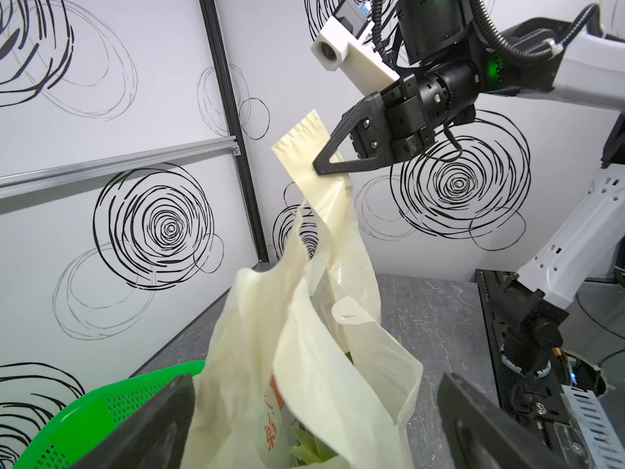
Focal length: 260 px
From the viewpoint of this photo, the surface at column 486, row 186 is 0.656 meters away.
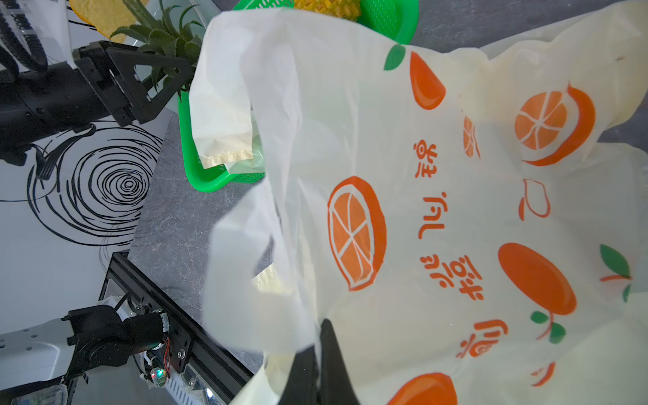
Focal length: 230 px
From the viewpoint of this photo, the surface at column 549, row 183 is 0.219 meters away.
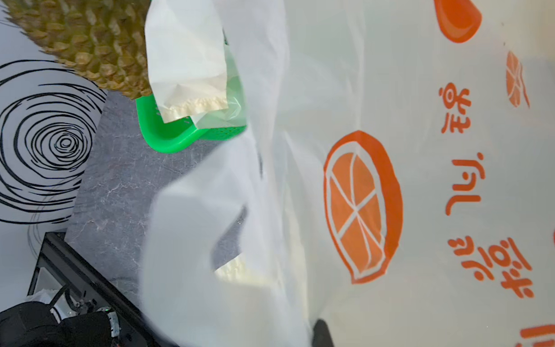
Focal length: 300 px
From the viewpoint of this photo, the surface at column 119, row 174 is 0.583 meters away.
